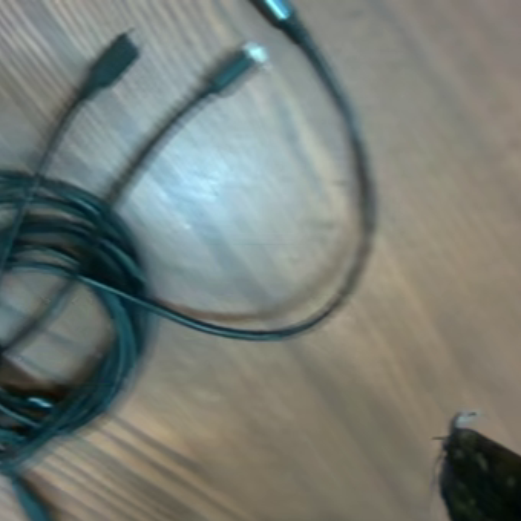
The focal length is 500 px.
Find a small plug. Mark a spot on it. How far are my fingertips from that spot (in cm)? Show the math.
Where the fingertips would meet: pixel (205, 453), depth ≈ 9.5 cm
Small plug: pixel (247, 58), depth ≈ 24.2 cm
Forward = object depth − fingertip depth = 24.2 − 9.5 = 14.7 cm
Right of the fingertips ≈ 1.9 cm
Down from the fingertips ≈ -14.0 cm
Distance = √(forward² + right² + down²) = √(14.7² + 1.9² + (-14.0)²) = 20.4 cm
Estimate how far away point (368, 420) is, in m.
0.313
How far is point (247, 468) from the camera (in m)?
0.298
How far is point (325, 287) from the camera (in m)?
0.283
